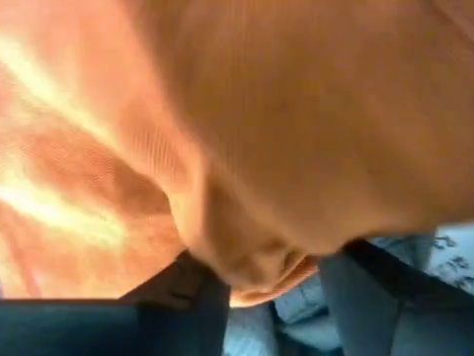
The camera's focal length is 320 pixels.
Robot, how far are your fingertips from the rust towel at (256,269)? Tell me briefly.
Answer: 2.4 cm from the fingertips.
